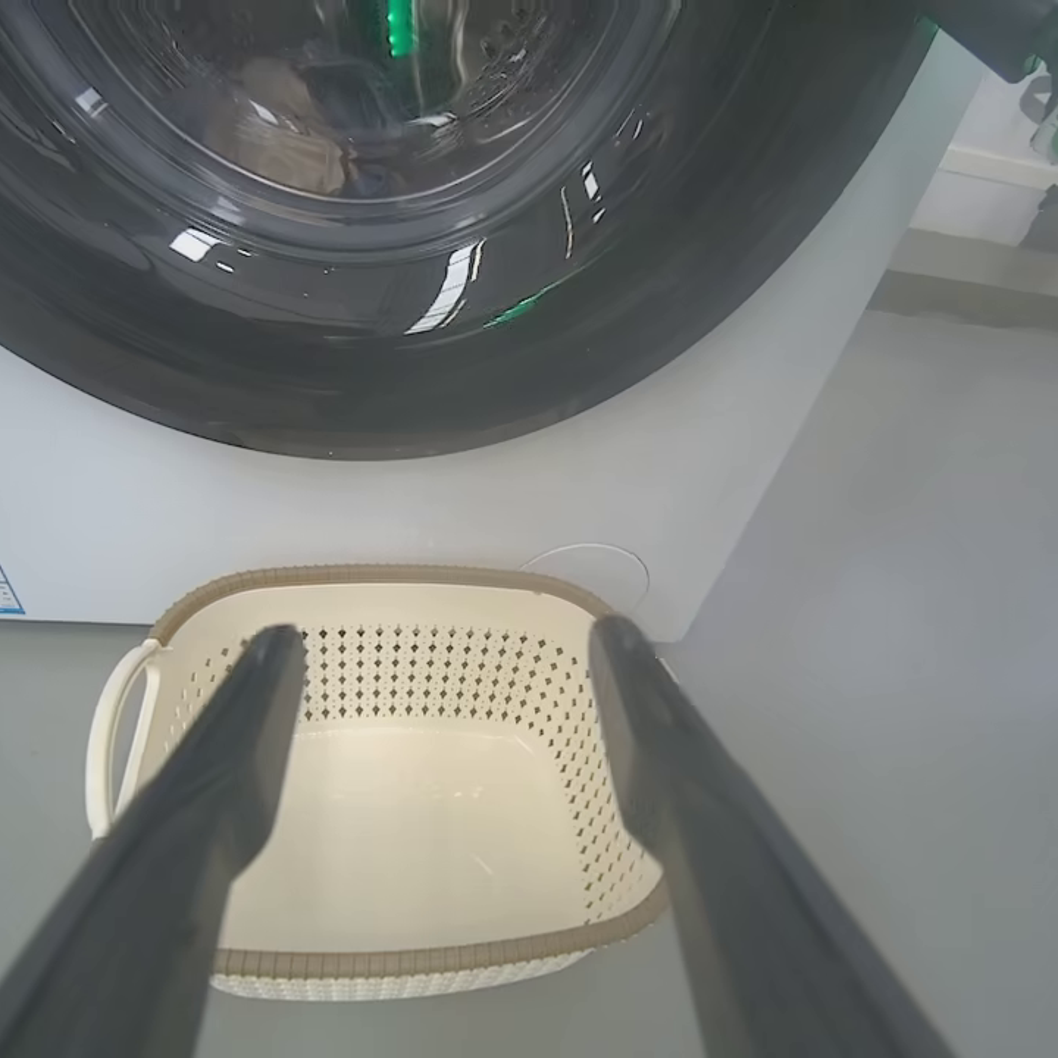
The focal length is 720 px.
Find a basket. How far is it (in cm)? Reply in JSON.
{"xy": [450, 869], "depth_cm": 44.4}
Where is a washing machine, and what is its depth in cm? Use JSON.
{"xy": [241, 284], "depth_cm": 33.2}
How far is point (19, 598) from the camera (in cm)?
49.7
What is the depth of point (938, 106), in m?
0.302
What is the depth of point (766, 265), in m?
0.310
